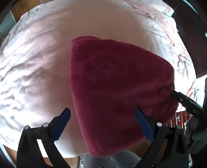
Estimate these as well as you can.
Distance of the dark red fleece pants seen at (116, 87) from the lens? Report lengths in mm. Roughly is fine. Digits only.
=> 135
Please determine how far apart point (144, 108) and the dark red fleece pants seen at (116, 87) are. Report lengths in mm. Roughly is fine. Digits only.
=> 80
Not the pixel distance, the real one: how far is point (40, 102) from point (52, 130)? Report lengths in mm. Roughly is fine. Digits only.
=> 162
